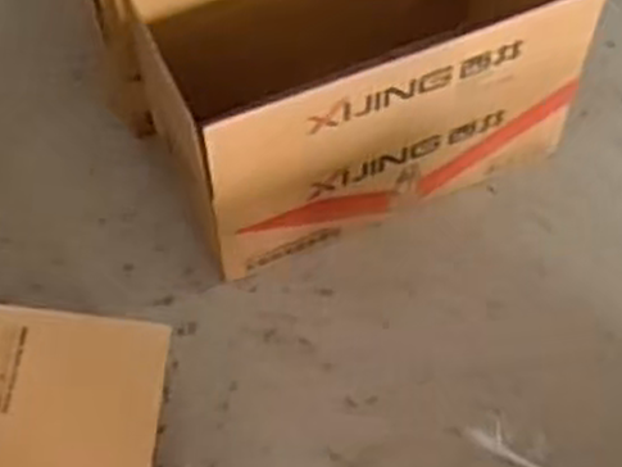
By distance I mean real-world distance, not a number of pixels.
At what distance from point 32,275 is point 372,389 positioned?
12.18 inches

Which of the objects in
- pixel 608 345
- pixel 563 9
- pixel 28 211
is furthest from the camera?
pixel 28 211

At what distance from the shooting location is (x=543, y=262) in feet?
2.955

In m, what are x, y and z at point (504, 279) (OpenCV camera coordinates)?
(0.164, 0.038, 0.869)

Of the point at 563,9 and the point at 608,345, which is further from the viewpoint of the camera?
the point at 608,345

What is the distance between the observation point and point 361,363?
0.835 meters

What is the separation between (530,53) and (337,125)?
0.162 metres

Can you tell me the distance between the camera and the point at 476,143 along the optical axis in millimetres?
849

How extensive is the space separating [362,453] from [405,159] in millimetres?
235

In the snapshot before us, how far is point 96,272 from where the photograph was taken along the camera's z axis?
35.05 inches

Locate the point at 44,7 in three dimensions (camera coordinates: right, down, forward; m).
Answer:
(-0.267, -0.227, 1.019)

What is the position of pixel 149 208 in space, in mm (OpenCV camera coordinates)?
(-145, -23, 922)

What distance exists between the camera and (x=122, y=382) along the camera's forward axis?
718mm

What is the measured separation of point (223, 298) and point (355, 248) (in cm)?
11.9

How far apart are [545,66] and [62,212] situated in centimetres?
43.8

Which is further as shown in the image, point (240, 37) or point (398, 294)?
point (240, 37)

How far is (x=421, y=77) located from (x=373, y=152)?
0.079m

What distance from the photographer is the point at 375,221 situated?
87.5cm

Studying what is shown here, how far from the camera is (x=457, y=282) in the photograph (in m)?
0.858

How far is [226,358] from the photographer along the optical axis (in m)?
0.845

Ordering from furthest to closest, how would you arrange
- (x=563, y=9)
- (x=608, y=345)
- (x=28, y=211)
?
(x=28, y=211)
(x=608, y=345)
(x=563, y=9)

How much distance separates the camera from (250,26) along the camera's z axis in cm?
93.4
